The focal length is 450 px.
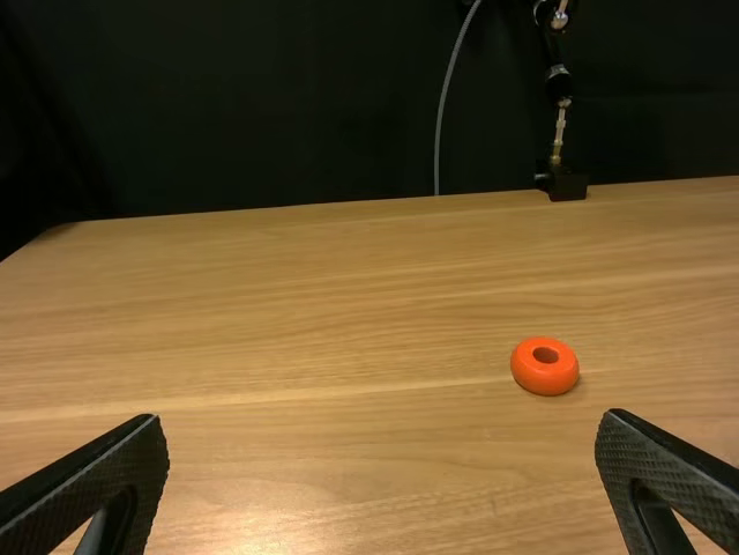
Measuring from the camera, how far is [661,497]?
63 mm

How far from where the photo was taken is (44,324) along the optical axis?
0.40m

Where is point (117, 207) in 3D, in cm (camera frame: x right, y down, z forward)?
(-39.7, -10.5, 69.5)

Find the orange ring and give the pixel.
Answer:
(544, 367)

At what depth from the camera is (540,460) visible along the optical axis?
25.3 cm

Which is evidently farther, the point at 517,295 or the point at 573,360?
the point at 517,295

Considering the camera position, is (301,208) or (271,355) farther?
(301,208)

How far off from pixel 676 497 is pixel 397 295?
13.70 inches

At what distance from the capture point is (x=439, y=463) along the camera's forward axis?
256 millimetres

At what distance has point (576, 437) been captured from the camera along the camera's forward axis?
265 millimetres

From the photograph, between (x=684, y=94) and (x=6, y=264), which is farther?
(x=684, y=94)

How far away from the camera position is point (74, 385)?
0.33 meters

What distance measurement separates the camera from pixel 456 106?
0.65 metres

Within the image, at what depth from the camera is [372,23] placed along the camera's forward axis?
1.947 feet

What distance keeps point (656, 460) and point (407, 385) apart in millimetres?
249

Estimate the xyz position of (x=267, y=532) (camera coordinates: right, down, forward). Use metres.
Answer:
(-0.053, 0.130, 0.226)

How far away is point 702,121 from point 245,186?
2.323 feet

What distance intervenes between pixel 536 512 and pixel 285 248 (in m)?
0.36
